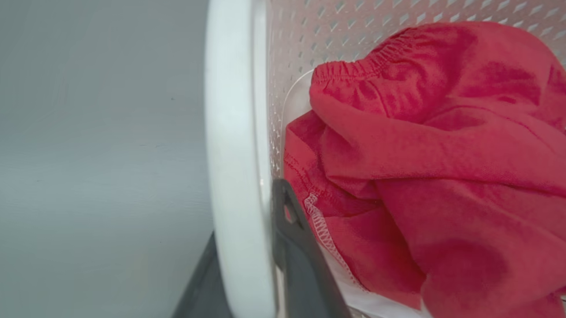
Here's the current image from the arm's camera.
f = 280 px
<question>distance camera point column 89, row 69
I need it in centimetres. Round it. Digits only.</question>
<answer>36</answer>
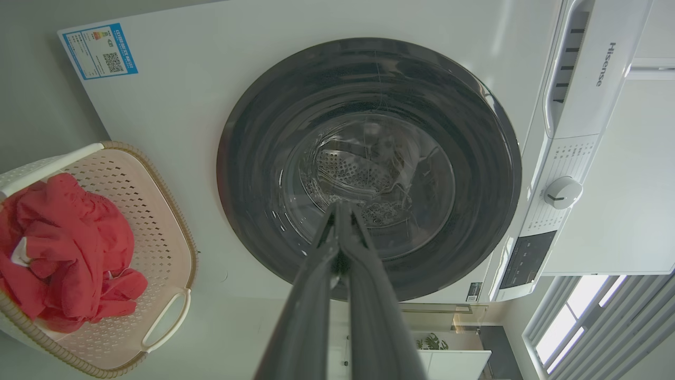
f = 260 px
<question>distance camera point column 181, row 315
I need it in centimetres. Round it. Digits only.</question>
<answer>44</answer>
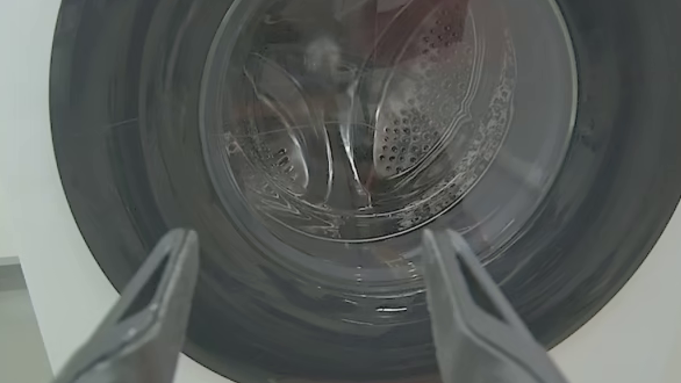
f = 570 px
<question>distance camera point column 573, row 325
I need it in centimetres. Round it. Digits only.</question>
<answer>52</answer>
